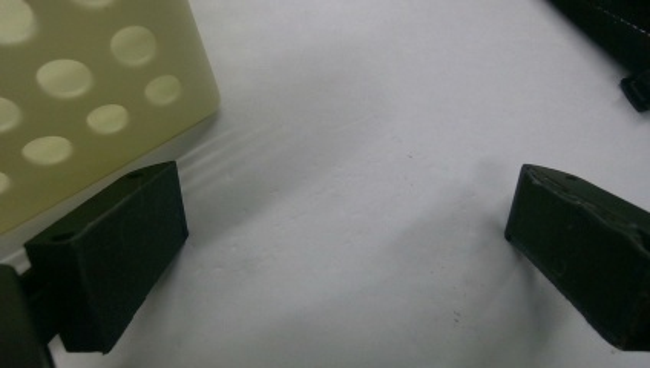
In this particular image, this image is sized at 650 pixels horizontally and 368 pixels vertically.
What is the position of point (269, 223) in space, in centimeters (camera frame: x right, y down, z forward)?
(-1.6, 1.1, 9.7)

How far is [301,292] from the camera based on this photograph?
8.9 centimetres

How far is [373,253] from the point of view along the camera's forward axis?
0.307 ft

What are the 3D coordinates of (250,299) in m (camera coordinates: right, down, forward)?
(-0.020, 0.031, 0.089)

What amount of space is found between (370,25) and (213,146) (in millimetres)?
76

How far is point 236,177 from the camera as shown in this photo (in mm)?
103

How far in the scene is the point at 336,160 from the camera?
0.105 metres

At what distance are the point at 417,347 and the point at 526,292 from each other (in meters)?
0.034

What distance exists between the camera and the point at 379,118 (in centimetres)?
11.2

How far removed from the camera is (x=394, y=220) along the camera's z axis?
98 mm

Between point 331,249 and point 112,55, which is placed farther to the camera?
point 331,249

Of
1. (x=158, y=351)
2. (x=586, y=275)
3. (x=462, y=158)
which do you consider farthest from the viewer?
(x=462, y=158)

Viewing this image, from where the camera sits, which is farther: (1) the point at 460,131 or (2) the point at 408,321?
(1) the point at 460,131

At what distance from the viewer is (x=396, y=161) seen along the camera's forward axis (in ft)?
0.346

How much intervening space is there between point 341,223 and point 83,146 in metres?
0.071

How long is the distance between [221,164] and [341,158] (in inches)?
1.48

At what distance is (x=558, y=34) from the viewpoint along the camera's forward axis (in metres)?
0.131

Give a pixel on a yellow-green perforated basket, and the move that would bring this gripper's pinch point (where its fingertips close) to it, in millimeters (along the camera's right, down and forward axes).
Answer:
[68, 100], offset (-67, -21, -38)
